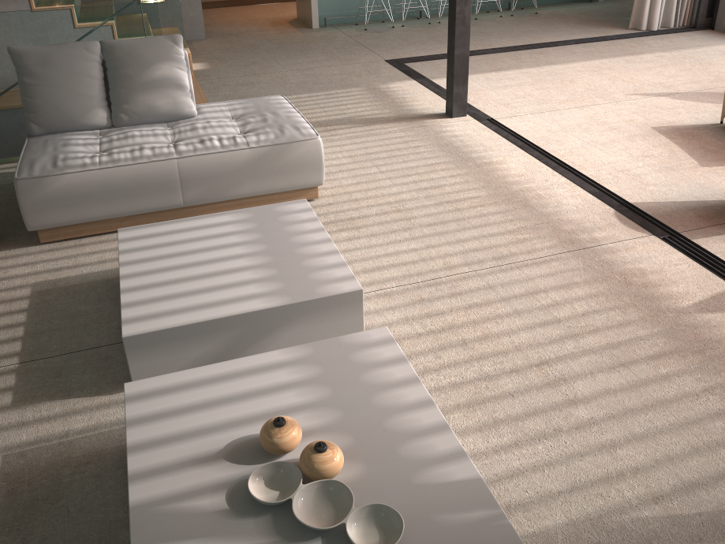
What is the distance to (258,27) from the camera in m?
8.40

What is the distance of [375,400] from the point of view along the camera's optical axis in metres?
2.17

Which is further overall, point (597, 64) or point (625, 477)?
point (597, 64)

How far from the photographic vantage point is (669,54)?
6.79m

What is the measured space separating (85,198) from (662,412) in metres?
2.81

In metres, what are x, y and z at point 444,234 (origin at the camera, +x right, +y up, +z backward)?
(0.43, 0.20, -3.61)

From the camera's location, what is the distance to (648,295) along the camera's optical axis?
3.08 m

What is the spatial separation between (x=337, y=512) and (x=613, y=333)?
1536mm

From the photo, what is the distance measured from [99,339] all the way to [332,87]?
3771 millimetres

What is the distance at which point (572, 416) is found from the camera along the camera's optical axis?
8.01 ft

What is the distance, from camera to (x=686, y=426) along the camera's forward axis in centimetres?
239

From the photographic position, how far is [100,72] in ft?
12.9

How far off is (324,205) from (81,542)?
2.30 meters

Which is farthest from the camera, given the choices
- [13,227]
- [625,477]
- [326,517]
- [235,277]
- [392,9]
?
[392,9]

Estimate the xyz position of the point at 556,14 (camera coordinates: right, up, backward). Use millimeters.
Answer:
(2455, 3255, -8624)

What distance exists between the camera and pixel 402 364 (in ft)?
7.59

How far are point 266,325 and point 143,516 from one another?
95 centimetres

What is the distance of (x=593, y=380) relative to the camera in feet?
8.54

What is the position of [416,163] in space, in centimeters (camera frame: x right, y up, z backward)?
(35, 70, -446)

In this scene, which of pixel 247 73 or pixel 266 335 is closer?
pixel 266 335

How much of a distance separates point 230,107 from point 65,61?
3.21 feet

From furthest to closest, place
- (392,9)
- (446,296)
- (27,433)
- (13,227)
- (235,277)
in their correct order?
1. (392,9)
2. (13,227)
3. (446,296)
4. (235,277)
5. (27,433)

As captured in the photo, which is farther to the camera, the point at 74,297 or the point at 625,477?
the point at 74,297
